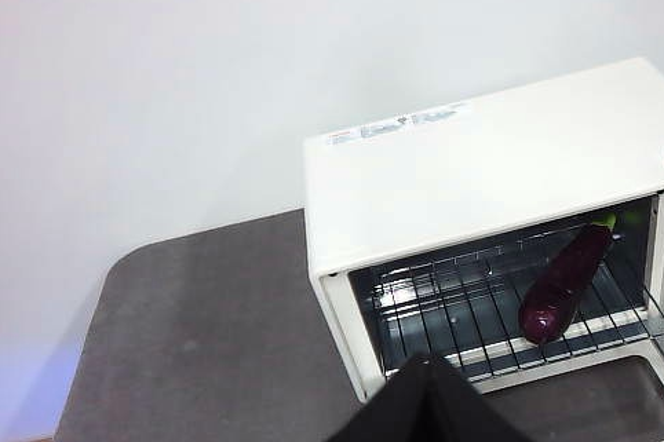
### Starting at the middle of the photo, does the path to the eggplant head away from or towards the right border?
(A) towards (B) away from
A

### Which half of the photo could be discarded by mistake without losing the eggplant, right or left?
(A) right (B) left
B

